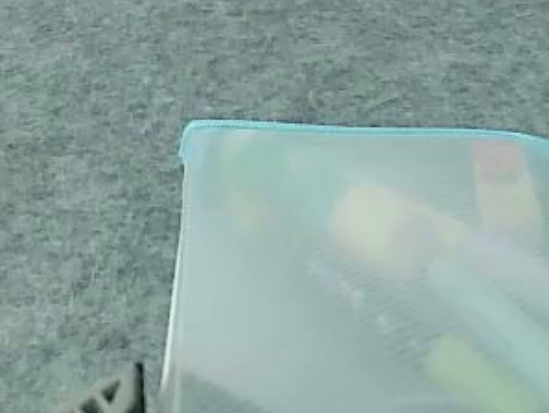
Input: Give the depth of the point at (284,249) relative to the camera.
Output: I'd estimate 245 millimetres.
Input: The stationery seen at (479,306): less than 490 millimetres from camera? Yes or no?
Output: Yes
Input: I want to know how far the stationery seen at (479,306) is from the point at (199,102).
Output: Roughly 136 millimetres in a straight line.
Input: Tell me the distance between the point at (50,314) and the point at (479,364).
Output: It comes to 124 millimetres.
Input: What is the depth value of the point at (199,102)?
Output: Approximately 315 millimetres.
